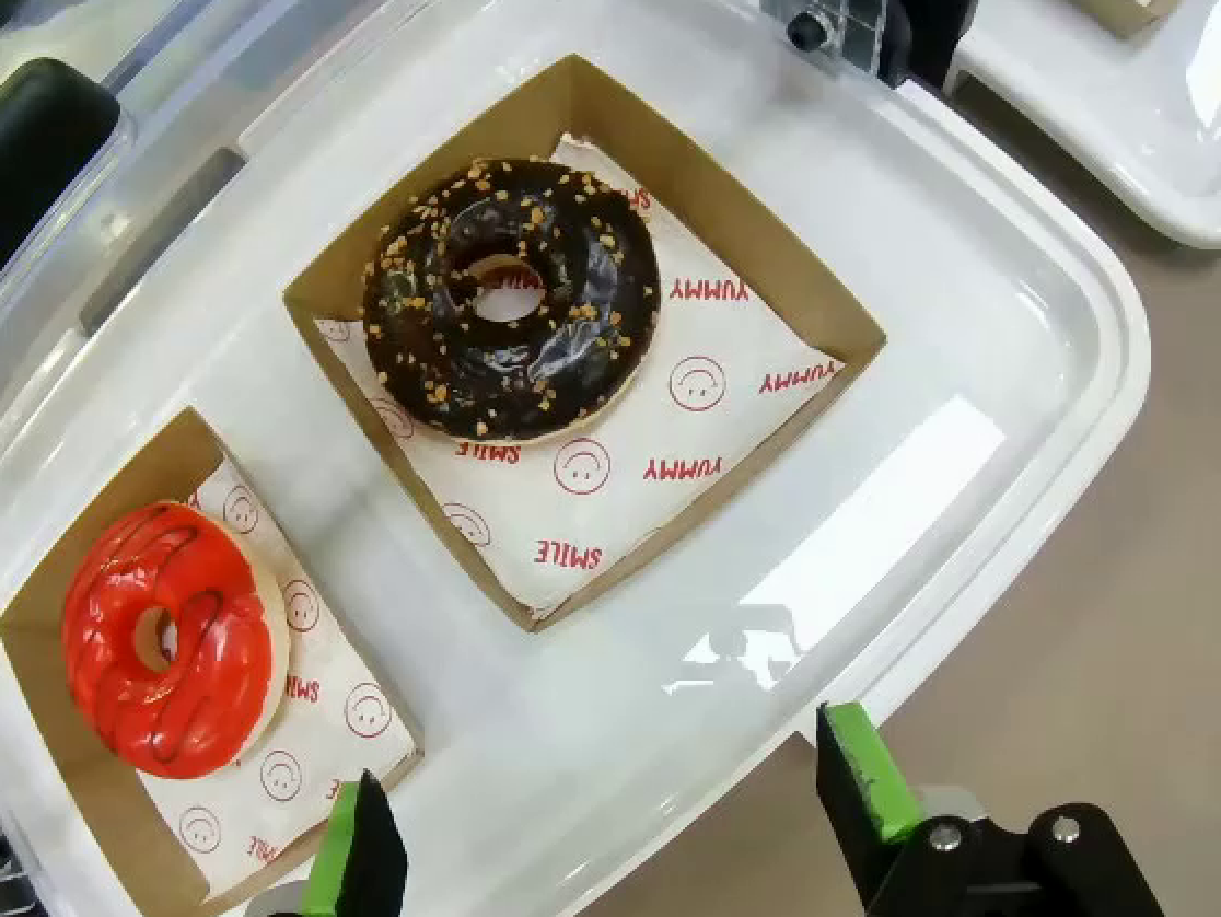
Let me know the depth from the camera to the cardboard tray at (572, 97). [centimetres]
24.6 cm
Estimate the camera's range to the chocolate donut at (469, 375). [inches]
8.9 in
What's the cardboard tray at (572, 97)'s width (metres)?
0.139 m
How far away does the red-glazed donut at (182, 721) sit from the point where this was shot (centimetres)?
23.8 cm
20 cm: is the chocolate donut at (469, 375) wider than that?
No
